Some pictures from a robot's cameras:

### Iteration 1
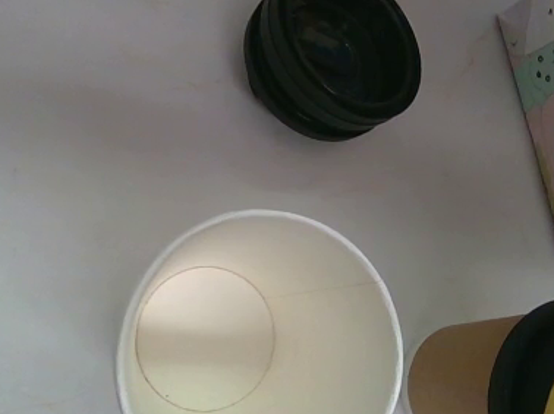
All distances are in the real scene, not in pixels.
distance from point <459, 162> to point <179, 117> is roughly 17.1cm

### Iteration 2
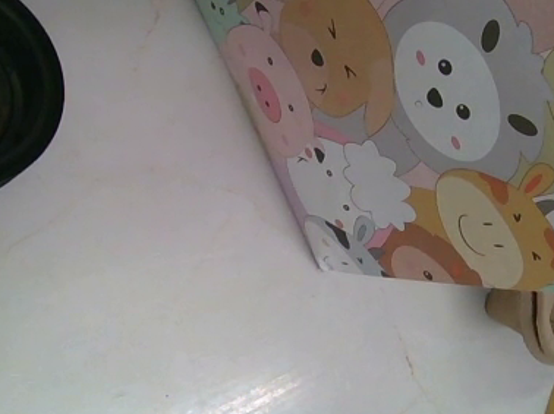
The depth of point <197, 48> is 30.1cm.
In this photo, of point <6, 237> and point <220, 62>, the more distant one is point <220, 62>.

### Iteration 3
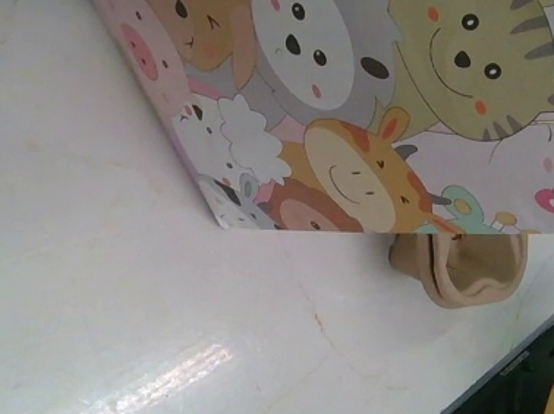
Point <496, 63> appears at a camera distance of 15.2cm.
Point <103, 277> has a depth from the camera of 28.6cm.
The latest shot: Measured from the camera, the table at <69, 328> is 27.5cm away.
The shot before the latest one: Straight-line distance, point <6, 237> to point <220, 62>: 14.1cm.
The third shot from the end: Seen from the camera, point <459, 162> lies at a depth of 35.2cm.
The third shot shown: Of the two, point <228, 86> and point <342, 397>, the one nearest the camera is point <228, 86>.
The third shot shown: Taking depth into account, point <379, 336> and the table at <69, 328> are 22.1cm apart.
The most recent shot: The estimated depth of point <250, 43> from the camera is 21.0cm.
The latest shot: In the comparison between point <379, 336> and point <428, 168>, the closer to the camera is point <428, 168>.
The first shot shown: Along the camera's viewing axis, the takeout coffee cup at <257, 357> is 25.7cm out.
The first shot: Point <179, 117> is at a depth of 29.5cm.
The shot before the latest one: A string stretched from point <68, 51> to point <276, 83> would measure 10.0cm.
